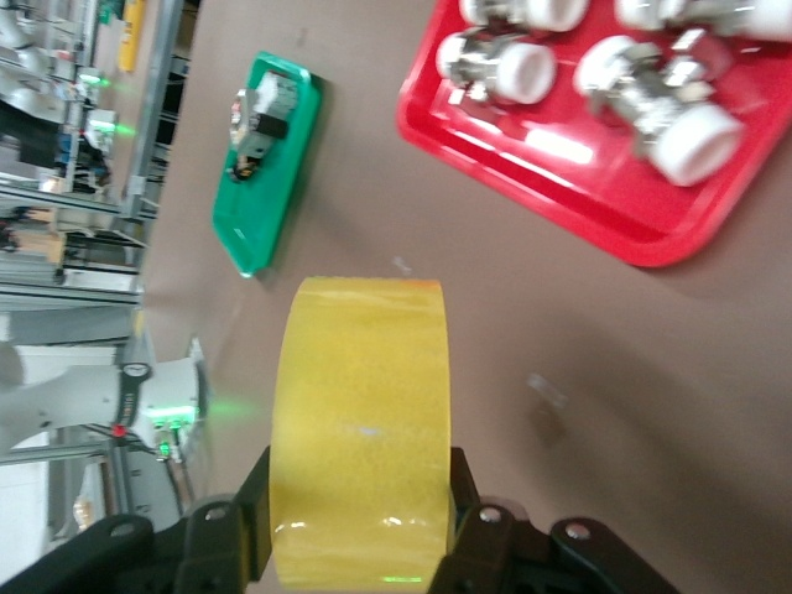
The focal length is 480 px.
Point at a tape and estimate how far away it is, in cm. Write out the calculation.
Pixel: (361, 420)
Endpoints: (272, 433), (450, 436)
Size in pixels = √((450 − 272)² + (436 − 433)²) = 178 px
True size ≈ 5.3 cm
Distance = focal length × true size / size in pixels = 480 × 5.3 / 178 = 14.3 cm
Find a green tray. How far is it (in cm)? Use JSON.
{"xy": [249, 215], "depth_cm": 85.2}
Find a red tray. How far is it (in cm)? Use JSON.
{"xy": [548, 155], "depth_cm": 37.5}
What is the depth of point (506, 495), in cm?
37.9
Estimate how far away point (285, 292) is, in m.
0.723
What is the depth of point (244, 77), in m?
0.960
